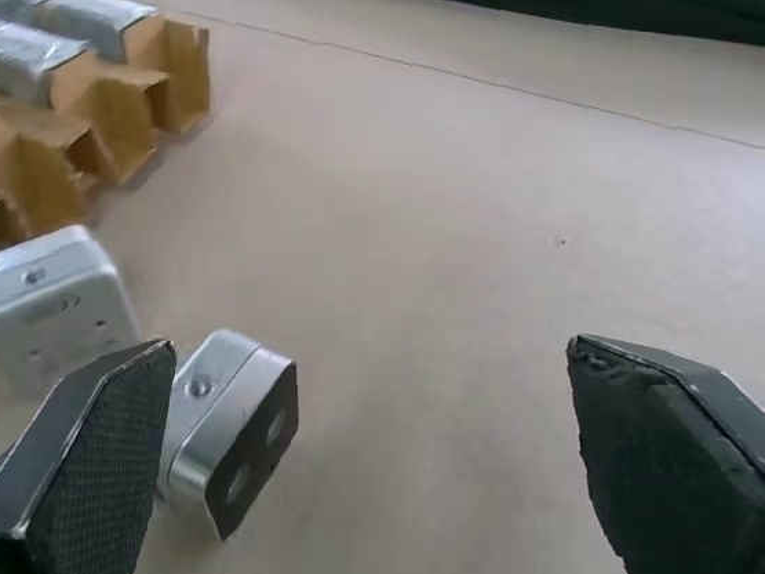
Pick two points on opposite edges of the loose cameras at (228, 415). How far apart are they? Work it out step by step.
Physical size ≈ 4.3 cm
Edge pixels: (174, 507), (268, 349)
Size in the image = √((268 - 174)² + (507 - 349)²) = 184 px
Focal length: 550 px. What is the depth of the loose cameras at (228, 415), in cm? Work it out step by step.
Depth = focal length · physical size / size in the image = 550 · 4.3 / 184 = 12.9 cm
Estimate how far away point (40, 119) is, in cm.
21.0
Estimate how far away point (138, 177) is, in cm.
24.1
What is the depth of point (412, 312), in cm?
19.1
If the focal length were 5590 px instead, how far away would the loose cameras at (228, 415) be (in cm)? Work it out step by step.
Depth = focal length · physical size / size in the image = 5590 · 4.3 / 184 = 130.6 cm
